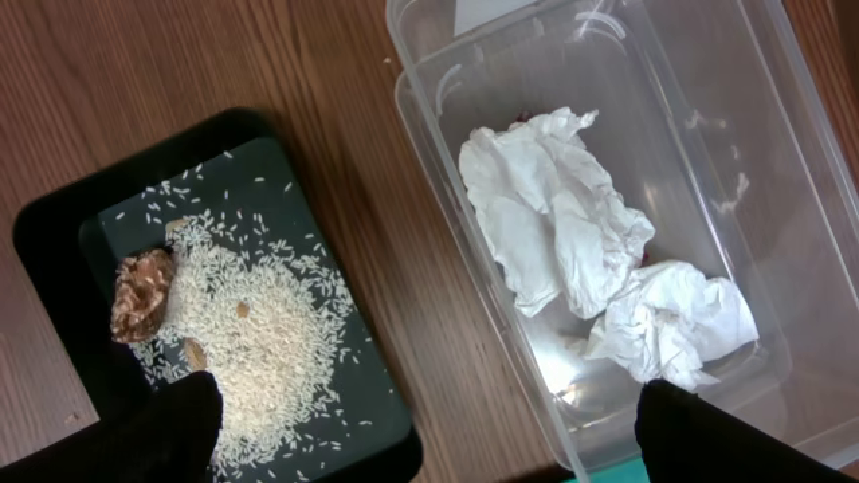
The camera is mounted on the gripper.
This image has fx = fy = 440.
Seen from the wrist camera, the black tray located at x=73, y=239 is offset from the fingertips by 26 cm left.
The distance from the camera to the black tray is 31 cm.
